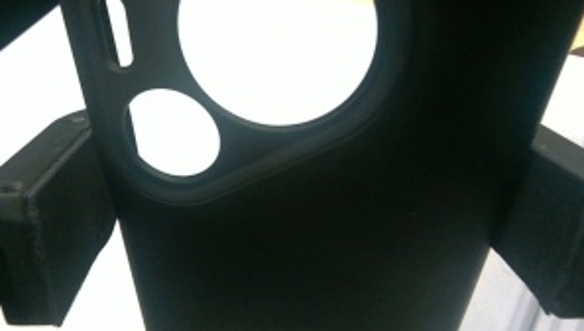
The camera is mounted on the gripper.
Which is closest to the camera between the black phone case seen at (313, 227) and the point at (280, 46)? The black phone case seen at (313, 227).
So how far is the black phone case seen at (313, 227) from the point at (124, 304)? 23.3 cm.
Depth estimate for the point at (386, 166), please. 7.9 cm.
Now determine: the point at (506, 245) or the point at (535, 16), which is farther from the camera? The point at (506, 245).
